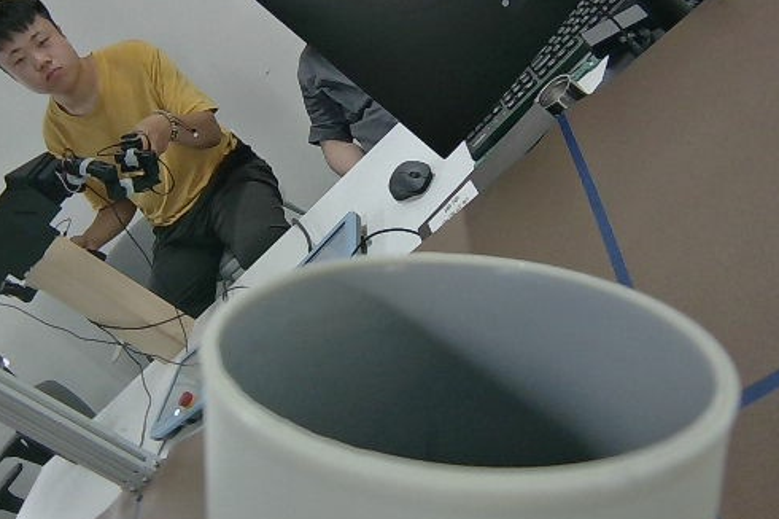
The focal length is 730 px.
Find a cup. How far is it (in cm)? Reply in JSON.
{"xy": [426, 409], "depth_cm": 15.2}
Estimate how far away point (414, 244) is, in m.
1.127
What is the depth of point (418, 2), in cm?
80.0
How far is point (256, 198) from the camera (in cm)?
201.6
